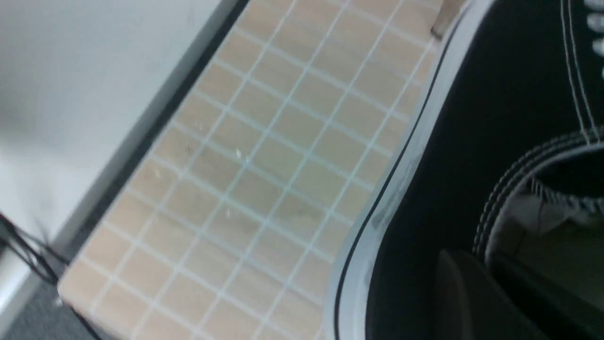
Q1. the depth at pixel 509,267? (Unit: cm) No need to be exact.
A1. 10

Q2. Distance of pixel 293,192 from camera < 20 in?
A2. yes

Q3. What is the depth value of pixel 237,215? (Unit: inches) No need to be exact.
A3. 16

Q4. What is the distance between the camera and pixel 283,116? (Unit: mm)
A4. 423

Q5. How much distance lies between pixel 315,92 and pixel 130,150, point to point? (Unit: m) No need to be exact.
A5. 0.19

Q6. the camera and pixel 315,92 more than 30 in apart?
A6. no

